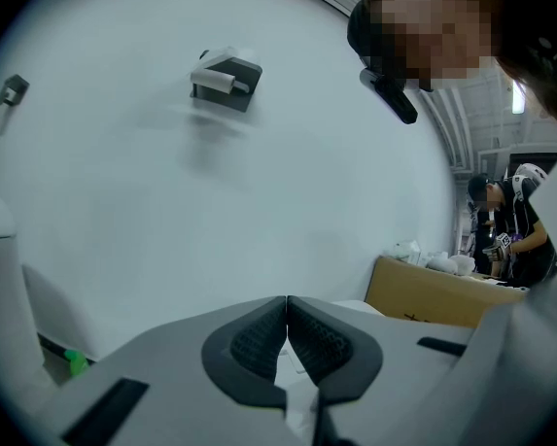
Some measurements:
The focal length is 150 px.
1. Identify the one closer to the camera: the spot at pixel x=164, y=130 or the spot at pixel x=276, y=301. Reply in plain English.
The spot at pixel x=276, y=301, by the look of it.
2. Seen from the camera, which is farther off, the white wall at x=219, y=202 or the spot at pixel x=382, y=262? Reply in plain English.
The spot at pixel x=382, y=262 is the more distant one.
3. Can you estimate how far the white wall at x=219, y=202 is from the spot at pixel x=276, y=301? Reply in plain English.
That's roughly 0.337 meters.
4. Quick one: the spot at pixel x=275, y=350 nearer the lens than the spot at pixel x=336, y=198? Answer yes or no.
Yes.
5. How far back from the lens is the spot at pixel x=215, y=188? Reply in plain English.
The spot at pixel x=215, y=188 sits about 0.369 meters away.
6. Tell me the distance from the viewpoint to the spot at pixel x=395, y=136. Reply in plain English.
Roughly 0.654 meters.
